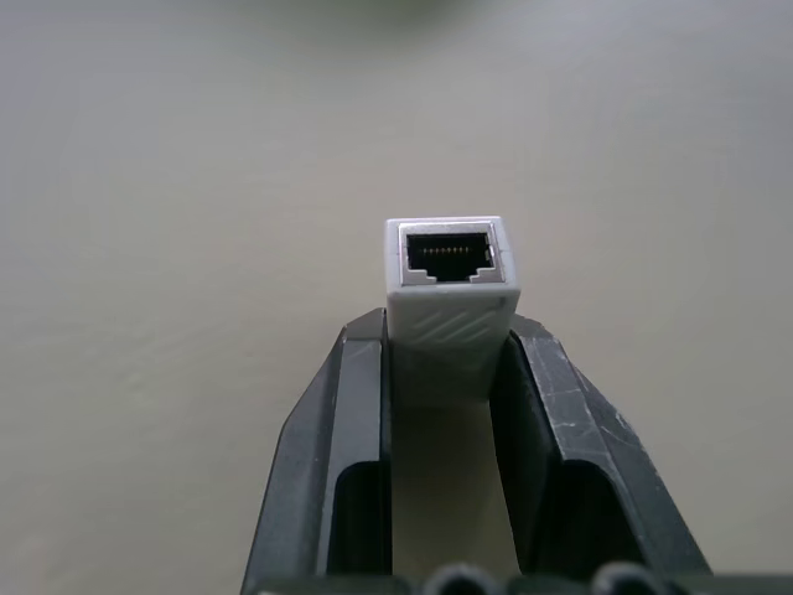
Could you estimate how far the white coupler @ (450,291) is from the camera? 7.3 cm
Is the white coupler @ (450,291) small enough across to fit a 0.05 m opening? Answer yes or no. yes
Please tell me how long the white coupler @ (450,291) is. 3.4 cm
